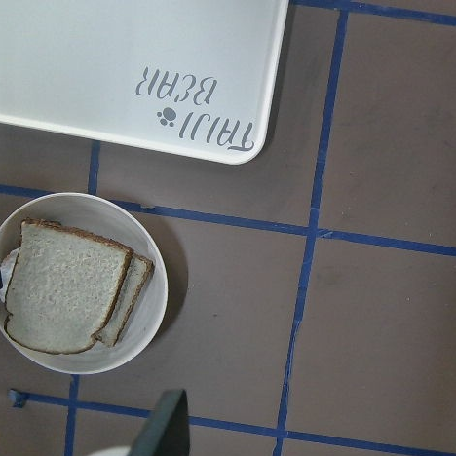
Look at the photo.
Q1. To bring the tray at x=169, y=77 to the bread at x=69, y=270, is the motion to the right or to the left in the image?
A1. Left

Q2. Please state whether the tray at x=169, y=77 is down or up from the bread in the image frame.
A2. Up

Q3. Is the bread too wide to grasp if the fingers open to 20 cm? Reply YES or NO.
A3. NO

